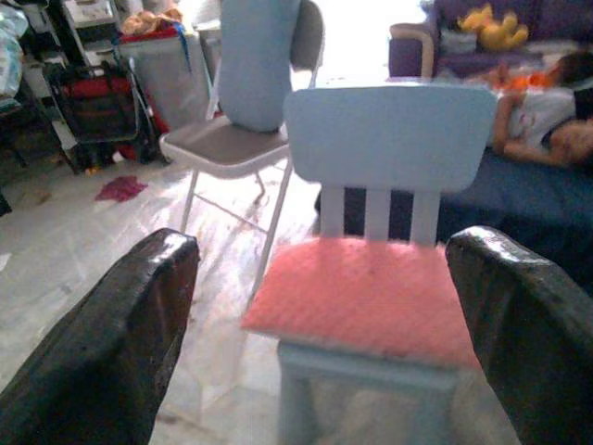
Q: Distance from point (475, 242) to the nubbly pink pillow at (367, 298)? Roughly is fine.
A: Approximately 54 cm
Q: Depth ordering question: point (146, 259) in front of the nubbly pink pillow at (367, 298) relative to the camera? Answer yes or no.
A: Yes
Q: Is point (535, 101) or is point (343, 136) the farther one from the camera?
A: Point (535, 101)
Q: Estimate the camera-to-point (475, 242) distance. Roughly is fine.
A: Approximately 9 cm
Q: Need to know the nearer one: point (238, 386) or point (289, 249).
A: Point (289, 249)
